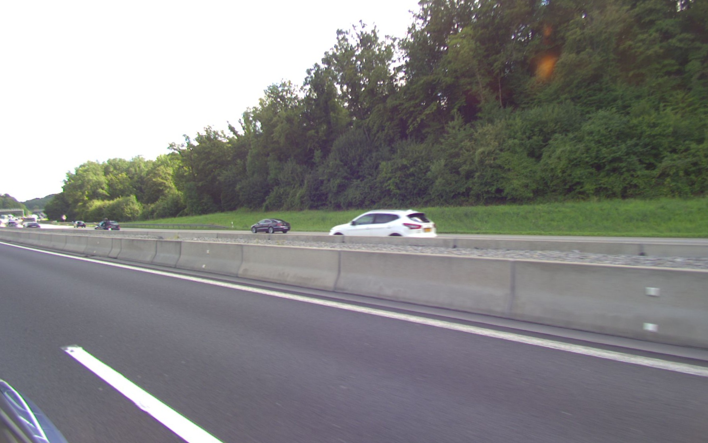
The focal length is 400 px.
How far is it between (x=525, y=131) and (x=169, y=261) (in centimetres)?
3844

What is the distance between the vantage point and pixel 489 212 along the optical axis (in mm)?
35826

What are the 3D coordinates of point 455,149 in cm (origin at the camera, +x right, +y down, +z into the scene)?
(1208, -829, 4726)

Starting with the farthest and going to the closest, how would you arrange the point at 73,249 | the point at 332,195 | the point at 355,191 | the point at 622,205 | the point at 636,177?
the point at 332,195 → the point at 355,191 → the point at 636,177 → the point at 622,205 → the point at 73,249

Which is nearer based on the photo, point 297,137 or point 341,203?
point 341,203

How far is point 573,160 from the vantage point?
37604mm

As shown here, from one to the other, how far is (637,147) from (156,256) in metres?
39.6

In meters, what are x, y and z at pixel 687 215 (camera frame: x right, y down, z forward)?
(21.74, -0.38, 26.42)

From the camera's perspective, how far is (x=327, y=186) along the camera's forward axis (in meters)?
58.3

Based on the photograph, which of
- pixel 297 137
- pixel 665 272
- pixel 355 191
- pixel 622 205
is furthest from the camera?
pixel 297 137

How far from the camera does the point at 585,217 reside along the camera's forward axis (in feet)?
98.5

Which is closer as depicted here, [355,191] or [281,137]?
[355,191]

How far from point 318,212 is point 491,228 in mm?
45410

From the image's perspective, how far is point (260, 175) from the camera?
7821cm

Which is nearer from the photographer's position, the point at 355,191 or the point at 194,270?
the point at 194,270

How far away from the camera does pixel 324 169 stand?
63413 mm

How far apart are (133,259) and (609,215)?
30602 mm

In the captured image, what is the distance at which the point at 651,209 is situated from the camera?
93.3 feet

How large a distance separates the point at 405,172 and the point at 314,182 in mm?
17057

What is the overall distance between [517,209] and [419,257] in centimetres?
3175

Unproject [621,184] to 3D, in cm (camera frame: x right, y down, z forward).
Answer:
(2358, -318, 3553)

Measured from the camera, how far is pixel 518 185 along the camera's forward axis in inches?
1571

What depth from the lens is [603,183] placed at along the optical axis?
36.5 meters
